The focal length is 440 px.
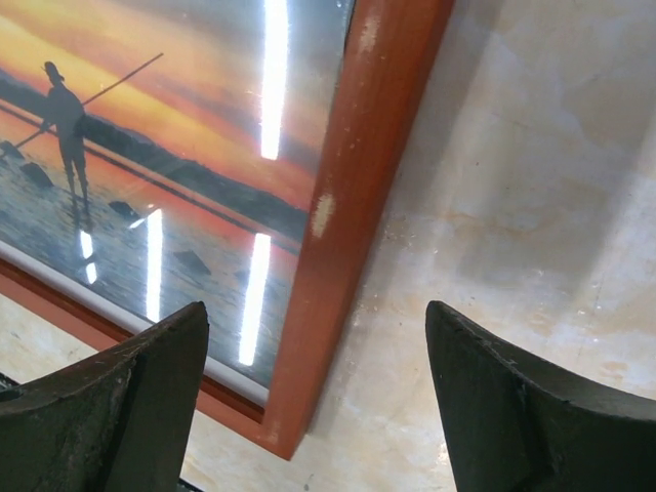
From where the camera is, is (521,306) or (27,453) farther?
(521,306)

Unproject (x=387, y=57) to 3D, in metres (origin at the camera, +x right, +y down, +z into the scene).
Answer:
(0.016, -0.051, 0.120)

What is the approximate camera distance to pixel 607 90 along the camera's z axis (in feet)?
0.363

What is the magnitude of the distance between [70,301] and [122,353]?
0.210 m

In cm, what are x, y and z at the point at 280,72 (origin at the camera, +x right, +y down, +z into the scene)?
(-1.6, -5.7, 14.4)

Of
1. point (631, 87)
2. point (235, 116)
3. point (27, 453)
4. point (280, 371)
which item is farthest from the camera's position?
point (280, 371)

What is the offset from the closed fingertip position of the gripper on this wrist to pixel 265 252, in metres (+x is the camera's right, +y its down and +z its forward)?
(-0.022, -0.019, 0.038)

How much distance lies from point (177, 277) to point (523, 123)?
6.68 inches

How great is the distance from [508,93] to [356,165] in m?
0.048

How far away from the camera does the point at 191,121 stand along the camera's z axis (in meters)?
0.168

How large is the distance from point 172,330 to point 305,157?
0.076 meters

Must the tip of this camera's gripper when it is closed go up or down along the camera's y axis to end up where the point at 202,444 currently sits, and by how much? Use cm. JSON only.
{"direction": "down", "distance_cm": 11.6}

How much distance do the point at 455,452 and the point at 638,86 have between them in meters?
0.103

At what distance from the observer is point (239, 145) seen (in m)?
0.165

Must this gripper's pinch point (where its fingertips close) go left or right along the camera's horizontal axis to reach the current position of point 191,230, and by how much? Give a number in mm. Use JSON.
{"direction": "left", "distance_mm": 58}

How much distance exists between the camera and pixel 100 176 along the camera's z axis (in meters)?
0.204

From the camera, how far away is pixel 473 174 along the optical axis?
0.443ft

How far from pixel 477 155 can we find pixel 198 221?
0.120 metres

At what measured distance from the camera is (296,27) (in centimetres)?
13.5

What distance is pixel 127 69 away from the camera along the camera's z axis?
0.549 ft

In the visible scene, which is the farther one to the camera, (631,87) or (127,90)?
(127,90)

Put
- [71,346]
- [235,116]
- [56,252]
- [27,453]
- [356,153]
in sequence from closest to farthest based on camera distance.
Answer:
[27,453], [356,153], [235,116], [56,252], [71,346]

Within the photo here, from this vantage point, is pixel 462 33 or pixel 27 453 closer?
pixel 27 453

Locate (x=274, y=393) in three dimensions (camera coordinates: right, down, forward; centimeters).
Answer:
(-2.7, 7.3, 22.0)

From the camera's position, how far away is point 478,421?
0.323 feet

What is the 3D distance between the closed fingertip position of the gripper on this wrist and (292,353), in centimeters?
5.8

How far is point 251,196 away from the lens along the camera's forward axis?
175mm
